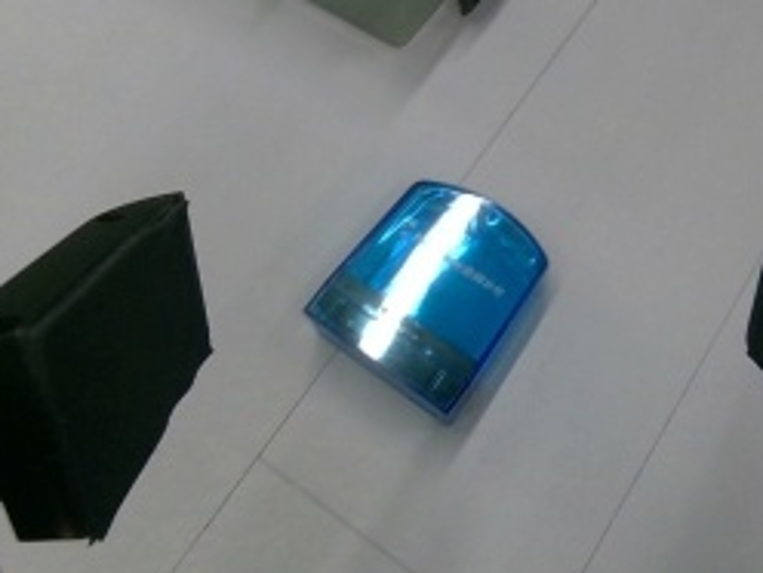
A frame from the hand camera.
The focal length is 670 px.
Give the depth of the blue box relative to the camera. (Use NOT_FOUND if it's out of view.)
About 0.188 metres.
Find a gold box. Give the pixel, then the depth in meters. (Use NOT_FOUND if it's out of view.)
NOT_FOUND
